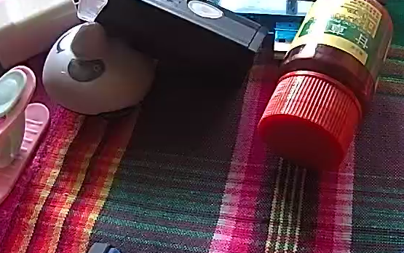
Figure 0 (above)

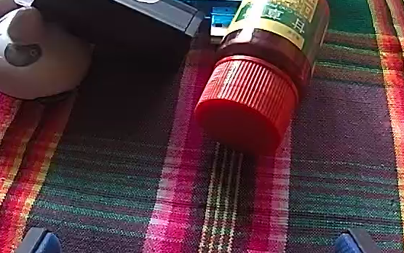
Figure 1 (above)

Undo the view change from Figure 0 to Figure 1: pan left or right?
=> left
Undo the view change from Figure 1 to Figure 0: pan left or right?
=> right
